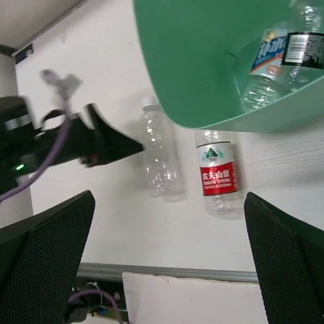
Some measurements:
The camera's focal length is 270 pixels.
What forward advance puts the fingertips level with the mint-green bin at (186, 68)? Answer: 8.7in
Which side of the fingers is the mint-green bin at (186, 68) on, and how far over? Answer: Right by 0.5in
